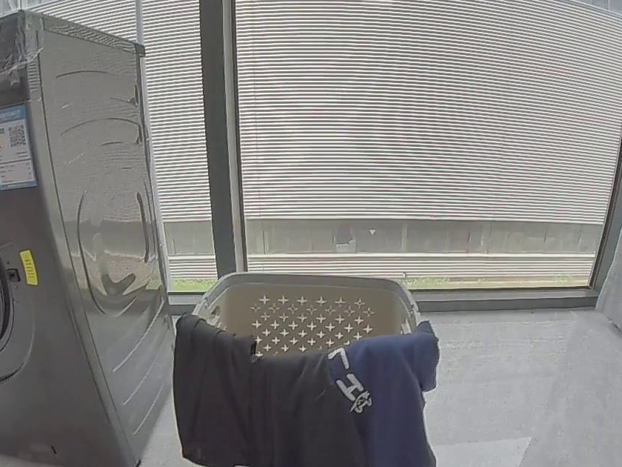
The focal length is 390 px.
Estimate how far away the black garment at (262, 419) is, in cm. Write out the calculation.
Actual span ≈ 30.4 cm
Edge pixels: (173, 395), (363, 447)
Span in the image = √((363 - 173)² + (447 - 395)²) = 197 px
Distance = focal length × actual span / span in the image = 390 × 30.4 / 197 = 60.2 cm
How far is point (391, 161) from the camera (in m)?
1.22
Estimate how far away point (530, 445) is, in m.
0.77
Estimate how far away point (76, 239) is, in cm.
54.4
